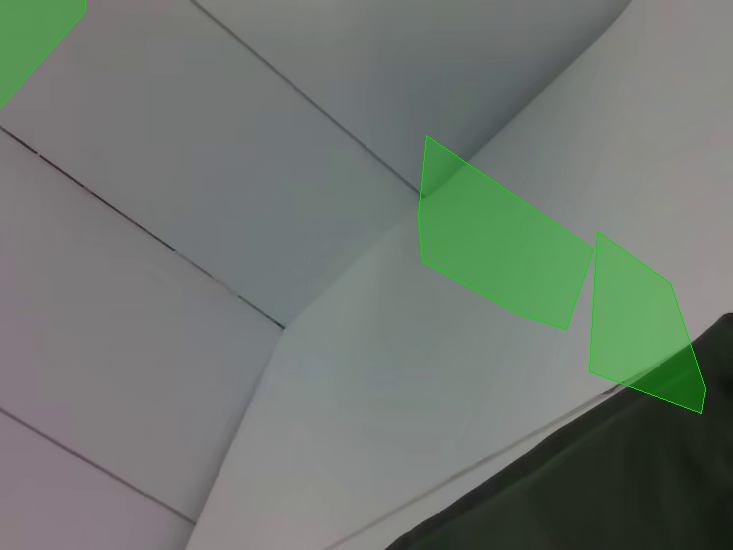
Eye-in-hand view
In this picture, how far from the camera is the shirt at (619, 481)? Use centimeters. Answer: approx. 37.7 centimetres
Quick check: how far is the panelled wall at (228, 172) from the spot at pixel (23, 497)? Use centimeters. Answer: approx. 51.8 centimetres
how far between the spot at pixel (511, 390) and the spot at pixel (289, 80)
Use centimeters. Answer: approx. 60.9 centimetres
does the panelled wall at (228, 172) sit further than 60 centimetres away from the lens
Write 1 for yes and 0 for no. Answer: 1
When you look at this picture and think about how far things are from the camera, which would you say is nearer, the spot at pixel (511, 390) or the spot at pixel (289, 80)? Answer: the spot at pixel (511, 390)
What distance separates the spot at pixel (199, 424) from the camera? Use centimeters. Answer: approx. 106.7 centimetres
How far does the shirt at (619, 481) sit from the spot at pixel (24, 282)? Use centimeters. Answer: approx. 88.2 centimetres
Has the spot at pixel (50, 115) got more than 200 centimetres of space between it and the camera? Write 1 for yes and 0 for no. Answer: 0
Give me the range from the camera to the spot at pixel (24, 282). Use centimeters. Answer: approx. 99.0 centimetres
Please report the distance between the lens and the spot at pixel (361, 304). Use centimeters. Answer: approx. 98.1 centimetres
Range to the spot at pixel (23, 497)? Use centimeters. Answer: approx. 87.5 centimetres
